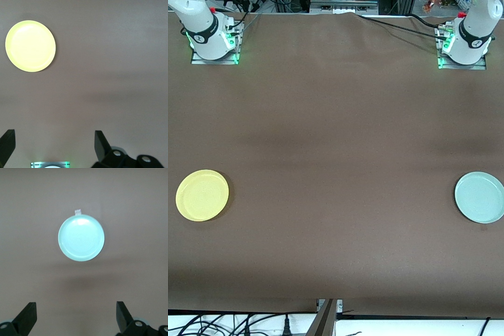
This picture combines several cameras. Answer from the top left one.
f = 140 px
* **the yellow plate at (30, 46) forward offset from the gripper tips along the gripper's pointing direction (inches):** 14.5
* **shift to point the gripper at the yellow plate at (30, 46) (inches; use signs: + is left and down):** 4.6, -6.4
